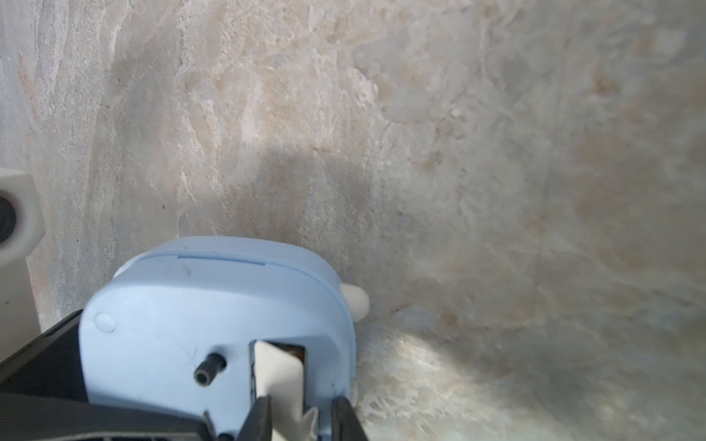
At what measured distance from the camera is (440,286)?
0.375 feet

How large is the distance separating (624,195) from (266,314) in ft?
0.316

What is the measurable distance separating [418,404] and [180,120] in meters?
0.169

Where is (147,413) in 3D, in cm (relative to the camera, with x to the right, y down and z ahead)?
(-6.6, 5.8, 9.0)

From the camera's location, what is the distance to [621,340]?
0.096 metres

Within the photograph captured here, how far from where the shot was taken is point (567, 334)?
101 mm

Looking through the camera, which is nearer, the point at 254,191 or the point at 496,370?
the point at 496,370

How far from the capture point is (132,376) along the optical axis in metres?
0.088

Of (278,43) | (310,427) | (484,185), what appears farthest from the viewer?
(278,43)

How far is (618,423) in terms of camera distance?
9.8 cm

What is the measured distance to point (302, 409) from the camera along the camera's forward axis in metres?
0.084

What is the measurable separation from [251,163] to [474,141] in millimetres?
93

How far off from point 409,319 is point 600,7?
0.096 meters

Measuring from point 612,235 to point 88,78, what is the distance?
11.30 inches

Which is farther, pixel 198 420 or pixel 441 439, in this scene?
pixel 441 439

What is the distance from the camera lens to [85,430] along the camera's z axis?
0.083 m

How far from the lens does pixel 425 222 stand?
0.373 ft

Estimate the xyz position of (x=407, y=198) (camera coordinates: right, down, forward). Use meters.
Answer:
(0.018, -0.007, 0.115)

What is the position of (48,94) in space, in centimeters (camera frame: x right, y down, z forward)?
(-24.7, -9.6, 22.8)

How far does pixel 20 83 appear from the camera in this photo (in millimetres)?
250

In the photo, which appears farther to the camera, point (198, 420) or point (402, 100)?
point (402, 100)

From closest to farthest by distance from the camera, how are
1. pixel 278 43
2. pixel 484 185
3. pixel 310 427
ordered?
pixel 310 427
pixel 484 185
pixel 278 43

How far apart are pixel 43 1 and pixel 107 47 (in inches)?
3.94
